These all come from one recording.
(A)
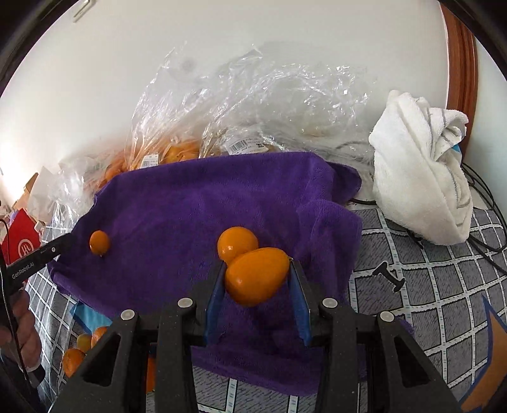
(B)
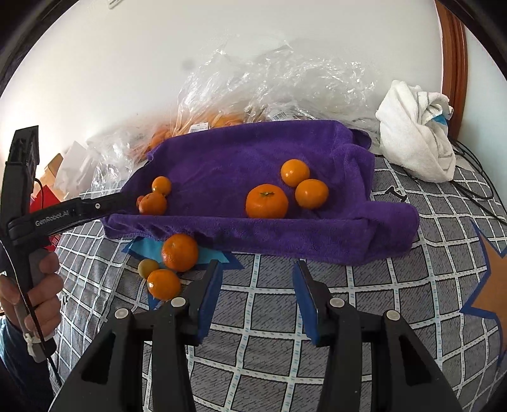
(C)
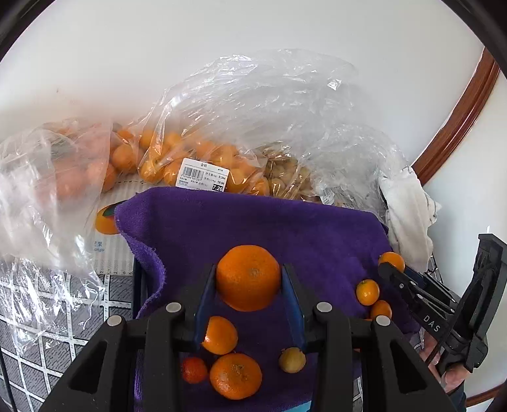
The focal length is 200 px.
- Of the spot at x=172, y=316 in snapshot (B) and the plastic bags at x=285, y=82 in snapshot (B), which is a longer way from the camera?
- The plastic bags at x=285, y=82 in snapshot (B)
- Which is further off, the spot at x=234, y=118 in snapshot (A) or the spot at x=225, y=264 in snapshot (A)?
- The spot at x=234, y=118 in snapshot (A)
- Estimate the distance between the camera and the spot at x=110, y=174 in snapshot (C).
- Around 7.5 inches
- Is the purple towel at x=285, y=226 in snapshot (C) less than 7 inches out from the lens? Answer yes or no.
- No
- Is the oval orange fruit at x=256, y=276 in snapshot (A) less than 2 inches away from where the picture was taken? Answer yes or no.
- No
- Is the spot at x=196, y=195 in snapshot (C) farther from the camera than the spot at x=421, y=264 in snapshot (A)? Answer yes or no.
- Yes
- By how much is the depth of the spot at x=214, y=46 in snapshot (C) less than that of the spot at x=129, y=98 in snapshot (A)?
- 4.2 inches
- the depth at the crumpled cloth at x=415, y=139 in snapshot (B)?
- Around 6.8 inches
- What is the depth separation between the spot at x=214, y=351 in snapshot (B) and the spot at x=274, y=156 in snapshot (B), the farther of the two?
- Around 6.0 inches
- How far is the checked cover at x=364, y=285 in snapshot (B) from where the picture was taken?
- Around 5.5 inches
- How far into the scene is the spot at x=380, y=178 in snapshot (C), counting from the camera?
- Around 14.2 inches
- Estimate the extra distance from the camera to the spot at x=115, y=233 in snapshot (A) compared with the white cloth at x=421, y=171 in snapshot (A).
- Around 3.9 inches
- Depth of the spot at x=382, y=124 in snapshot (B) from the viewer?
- Around 9.6 inches
